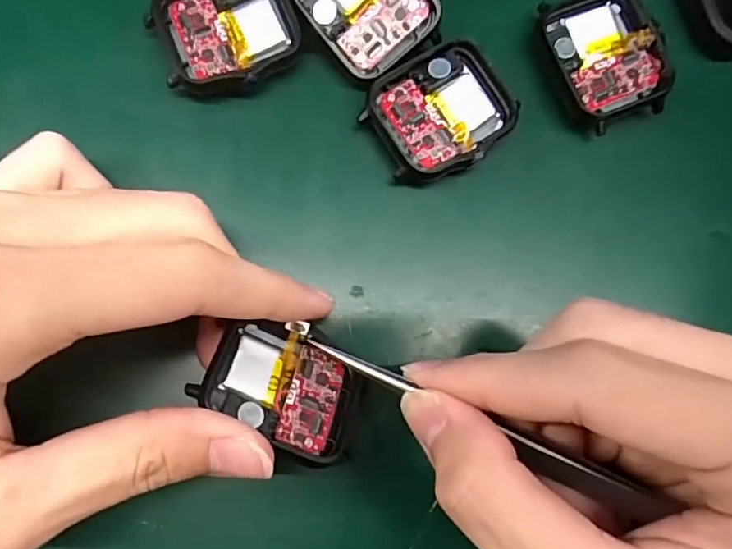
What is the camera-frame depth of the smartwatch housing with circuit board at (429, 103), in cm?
18.0
